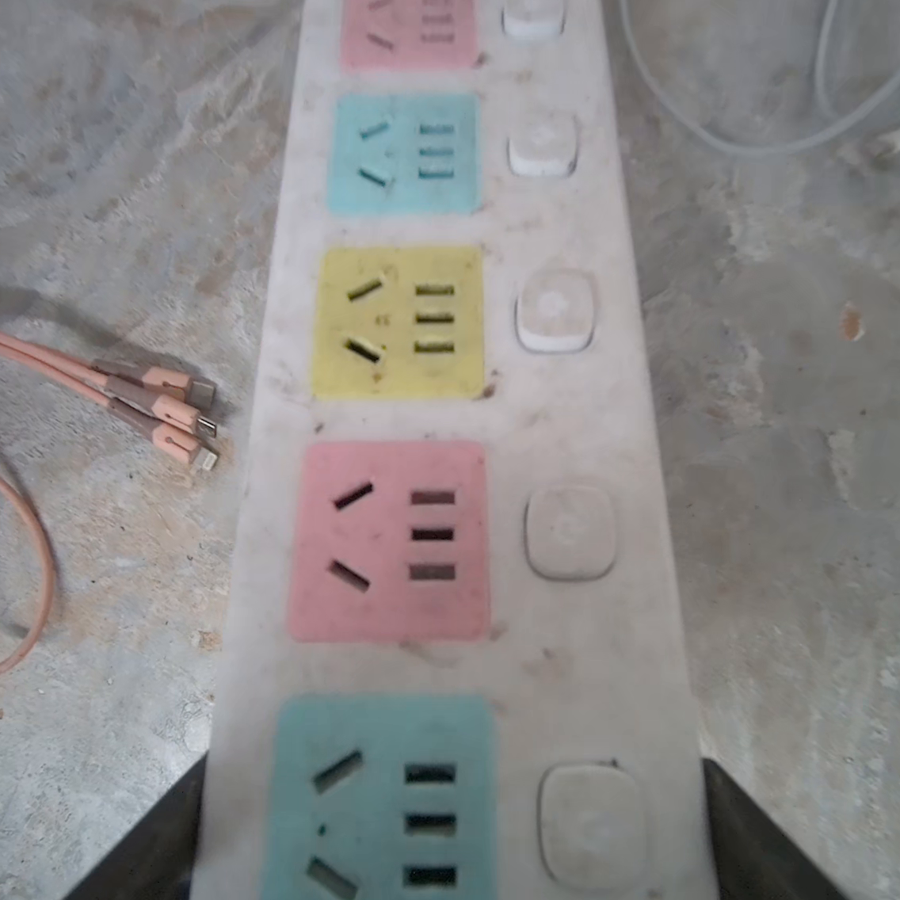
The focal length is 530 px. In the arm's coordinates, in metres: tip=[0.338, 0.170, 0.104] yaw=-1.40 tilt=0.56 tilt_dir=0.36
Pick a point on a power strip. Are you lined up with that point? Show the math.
Power strip: at (453, 755)
Going straight down, the gripper lands at: (448, 793)
Offset right in the picture: about 0.003 m
Offset up in the picture: about 0.012 m
Picture right, in the arm's axes = (cos(yaw), sin(yaw)) = (cos(-1.40), sin(-1.40)) = (0.170, -0.985)
Picture up, in the arm's axes = (-sin(yaw), cos(yaw)) = (0.985, 0.170)
Move = offset right * picture right + offset up * picture up = 0.003 * (0.170, -0.985) + 0.012 * (0.985, 0.170) = (0.012, -0.001) m
Target = tip + move = (0.338, 0.170) + (0.012, -0.001) = (0.350, 0.169) m
Distance to move = sqrt(0.012^2 + (-0.001)^2) = 0.012 m
Lined up (within 0.02 m)? 0.012 < 0.02, so yes
